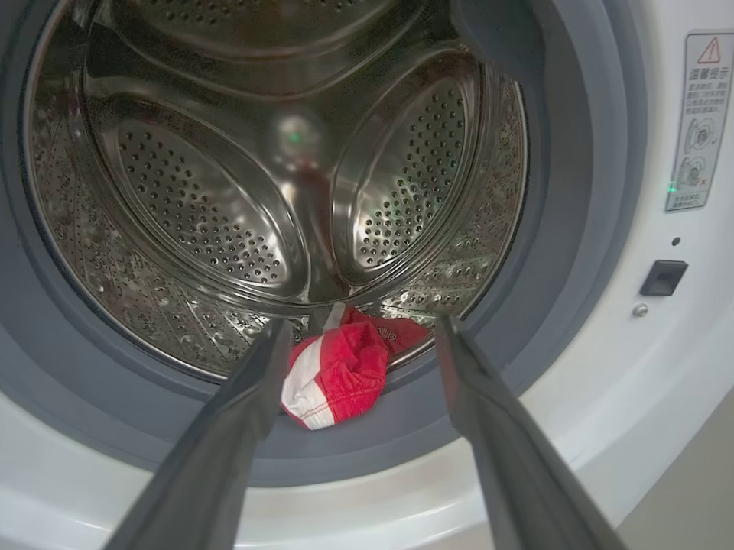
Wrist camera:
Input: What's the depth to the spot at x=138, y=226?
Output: About 517 millimetres.
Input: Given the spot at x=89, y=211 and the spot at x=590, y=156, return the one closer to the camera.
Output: The spot at x=590, y=156.
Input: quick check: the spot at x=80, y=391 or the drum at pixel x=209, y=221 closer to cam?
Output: The spot at x=80, y=391.
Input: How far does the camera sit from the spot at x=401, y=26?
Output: About 424 millimetres.
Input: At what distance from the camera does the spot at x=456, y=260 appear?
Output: About 523 millimetres.
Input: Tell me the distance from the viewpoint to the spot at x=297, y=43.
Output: About 427 millimetres.
